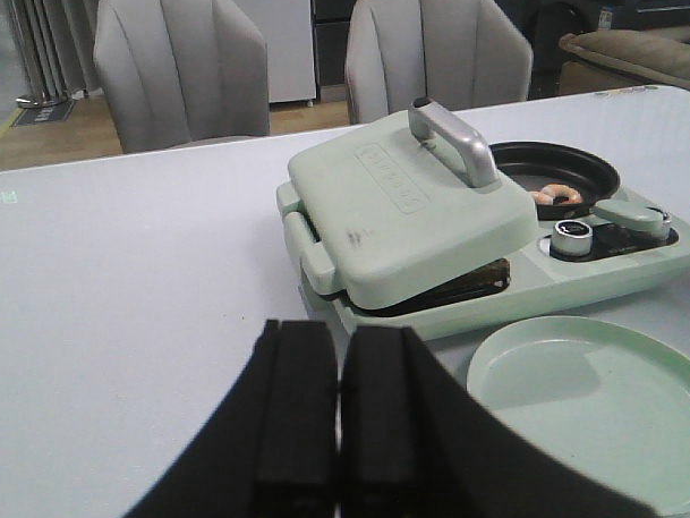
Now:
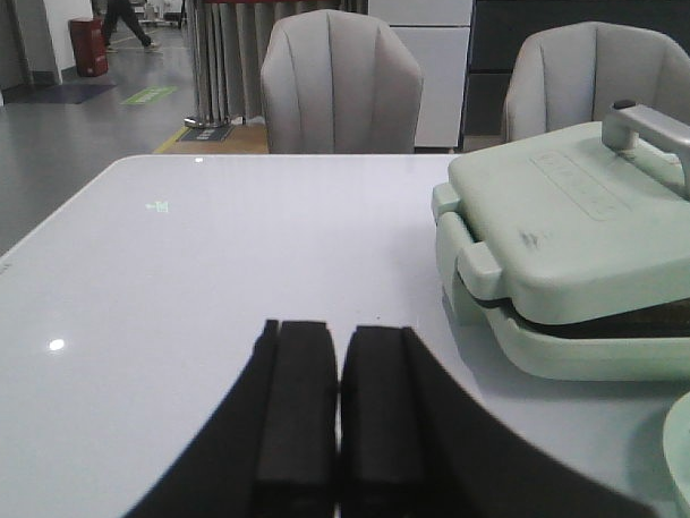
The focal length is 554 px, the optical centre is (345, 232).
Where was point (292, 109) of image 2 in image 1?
[135, 90]
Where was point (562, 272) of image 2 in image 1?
[379, 266]
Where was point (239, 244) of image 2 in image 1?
[100, 264]
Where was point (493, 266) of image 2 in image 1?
[328, 265]
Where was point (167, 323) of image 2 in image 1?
[38, 363]
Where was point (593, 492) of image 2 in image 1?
on the gripper
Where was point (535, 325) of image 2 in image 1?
[366, 311]
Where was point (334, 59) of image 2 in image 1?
[172, 31]
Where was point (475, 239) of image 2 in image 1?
[316, 237]
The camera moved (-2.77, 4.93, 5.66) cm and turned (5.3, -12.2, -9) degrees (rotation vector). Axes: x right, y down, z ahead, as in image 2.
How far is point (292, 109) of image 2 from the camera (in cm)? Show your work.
Same point in image 1: (135, 90)
Lens distortion: small
Without the rotation = (135, 90) rotated by (-5.3, 12.2, 9) degrees = (283, 129)
Shift in y = 129 - 109 = 20 px
Pixels from centre = 129 - 232 = -103 px
Depth = (focal length × move down - pixels from centre × move ahead) / shift = (554 × 4.93 - (-103) × 5.66) / 20 = (2731.22 - (-582.98)) / 20 = 3314.2 / 20 = 165.7 cm
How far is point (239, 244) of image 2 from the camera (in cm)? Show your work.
Same point in image 1: (100, 264)
Lens distortion: small
Without the rotation = (100, 264) rotated by (-5.3, 12.2, 9) degrees = (224, 284)
Shift in y = 284 - 244 = 40 px
Pixels from centre = 284 - 232 = 52 px
Depth = (focal length × move down - pixels from centre × move ahead) / shift = (554 × 4.93 - 52 × 5.66) / 40 = (2731.22 - 294.32) / 40 = 2436.9 / 40 = 60.9 cm
